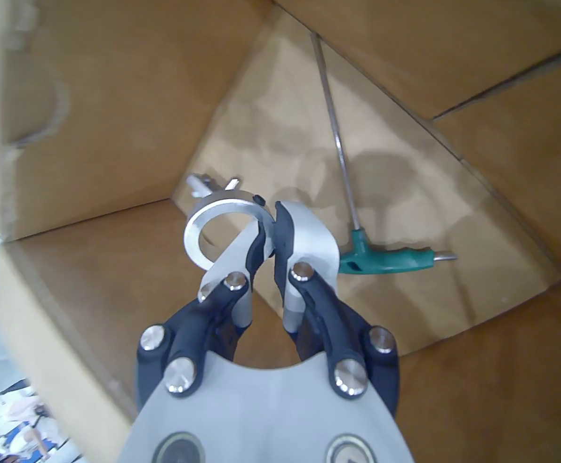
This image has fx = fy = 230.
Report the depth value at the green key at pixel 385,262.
17.4 cm.

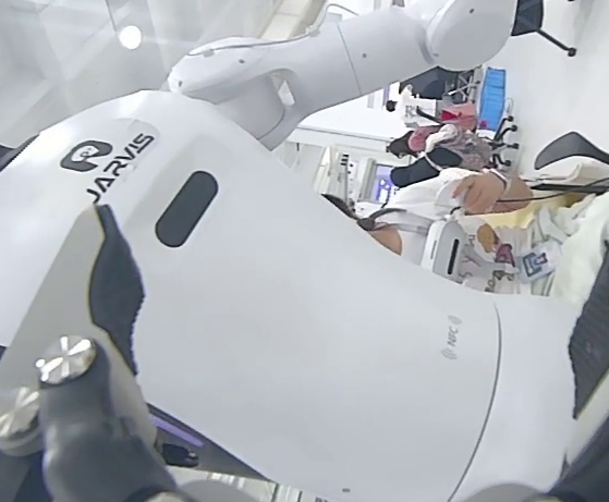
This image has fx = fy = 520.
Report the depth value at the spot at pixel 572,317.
44.2 cm.

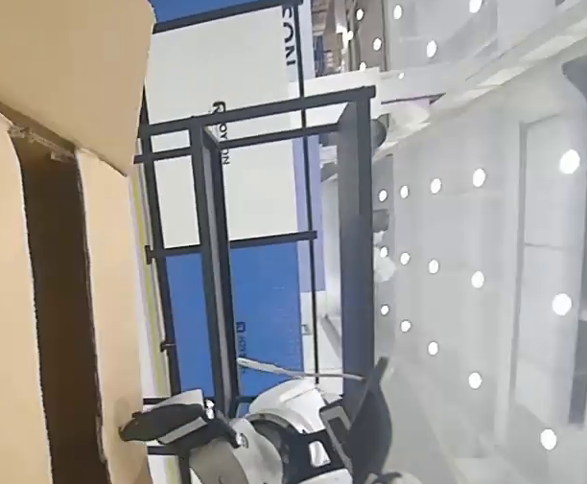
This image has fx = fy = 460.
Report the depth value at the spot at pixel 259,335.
325.3 cm.

